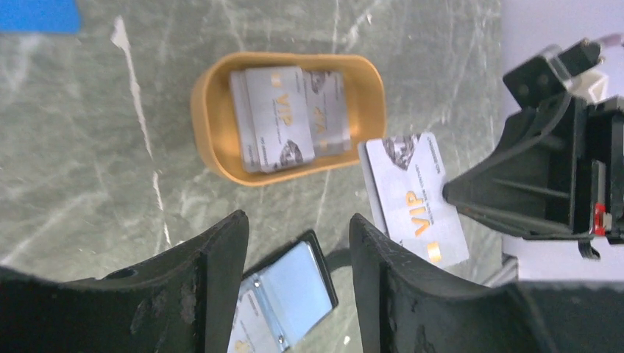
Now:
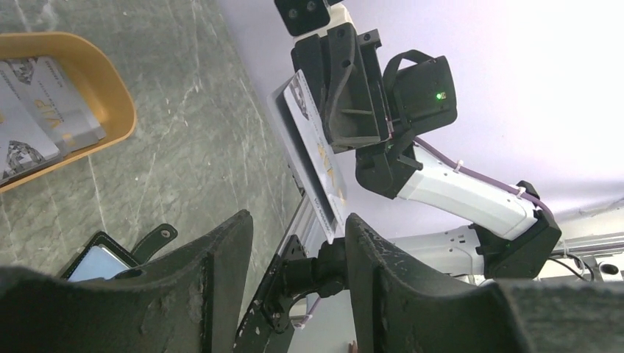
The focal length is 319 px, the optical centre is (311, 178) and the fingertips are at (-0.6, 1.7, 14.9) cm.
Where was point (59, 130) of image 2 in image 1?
[321, 136]
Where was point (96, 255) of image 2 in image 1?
[301, 249]
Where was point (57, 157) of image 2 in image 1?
[311, 160]
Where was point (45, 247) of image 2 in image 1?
[273, 227]
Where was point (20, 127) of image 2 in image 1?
[298, 130]
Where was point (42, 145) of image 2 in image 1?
[306, 148]
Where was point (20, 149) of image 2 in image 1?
[291, 148]
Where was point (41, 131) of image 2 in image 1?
[309, 135]
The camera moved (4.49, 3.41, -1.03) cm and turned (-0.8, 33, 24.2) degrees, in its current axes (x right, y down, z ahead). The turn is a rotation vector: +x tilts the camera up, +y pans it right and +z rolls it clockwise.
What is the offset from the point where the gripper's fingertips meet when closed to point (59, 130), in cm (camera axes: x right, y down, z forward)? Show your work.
In image 1: (321, 136)
Lens distortion: too large to triangulate
Depth by eye ≈ 28.4 cm
Right of the camera ≈ -22.7 cm
Down from the camera ≈ -4.3 cm
Offset = (right, down, depth) − fingertips = (-22.7, -4.3, 28.4) − (-0.6, 1.7, 14.9) = (-22.1, -6.0, 13.5) cm
Would closing now pinch that exact spot? no
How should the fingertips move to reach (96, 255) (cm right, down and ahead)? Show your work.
In image 1: (301, 249)
Lens distortion: small
Without the rotation = (301, 249) rotated by (0.8, -33, -24.2) degrees = (136, 297)
Shift in y = 297 − 255 = 42 px
Pixels from centre = 297 − 178 = 119 px
Depth = (focal length × move down − pixels from centre × move ahead) ÷ shift = (319 × 3.41 − 119 × (-1.03)) ÷ 42 = (1087.79 − (-122.57)) ÷ 42 = 1210.36 ÷ 42 = 28.8 cm
Right of the camera ≈ -19.6 cm
Down from the camera ≈ 7.1 cm
Offset = (right, down, depth) − fingertips = (-19.6, 7.1, 28.8) − (-0.6, 1.7, 14.9) = (-19.0, 5.4, 13.9) cm
Would closing now pinch that exact spot? no
